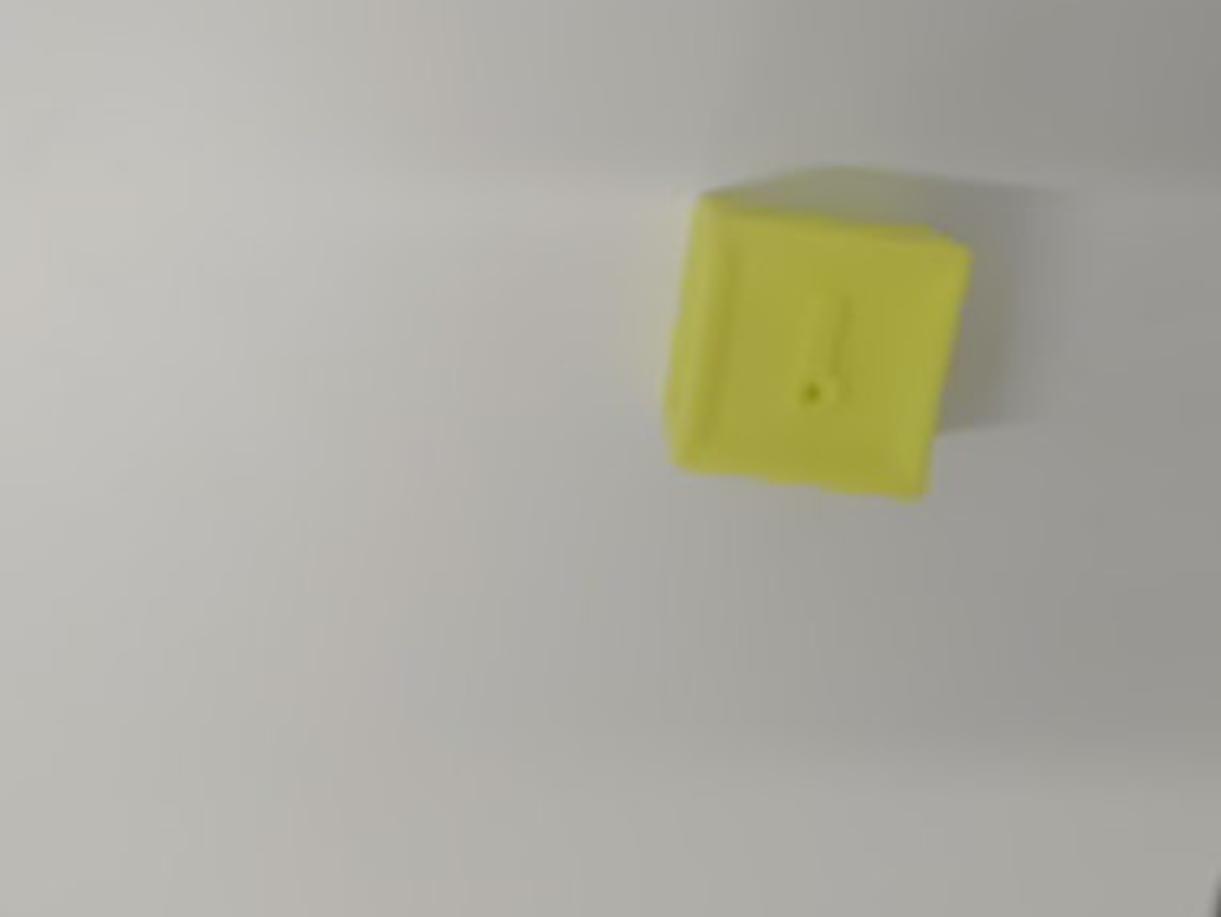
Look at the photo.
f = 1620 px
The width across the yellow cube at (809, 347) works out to 2.3 inches.
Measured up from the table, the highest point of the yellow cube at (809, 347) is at 2.1 inches.
